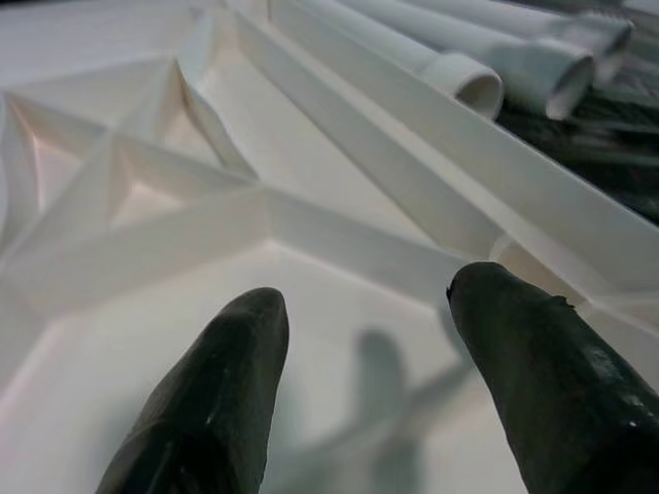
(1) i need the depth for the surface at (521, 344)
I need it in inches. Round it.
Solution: 3 inches
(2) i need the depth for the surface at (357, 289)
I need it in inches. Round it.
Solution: 6 inches
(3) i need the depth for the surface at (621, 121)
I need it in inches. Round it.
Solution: 10 inches
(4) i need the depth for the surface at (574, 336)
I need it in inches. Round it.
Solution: 3 inches
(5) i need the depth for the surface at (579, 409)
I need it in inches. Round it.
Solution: 2 inches
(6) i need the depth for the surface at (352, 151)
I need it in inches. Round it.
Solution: 8 inches
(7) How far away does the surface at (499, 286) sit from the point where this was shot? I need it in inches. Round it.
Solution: 3 inches
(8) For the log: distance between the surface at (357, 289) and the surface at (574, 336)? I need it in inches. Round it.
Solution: 3 inches
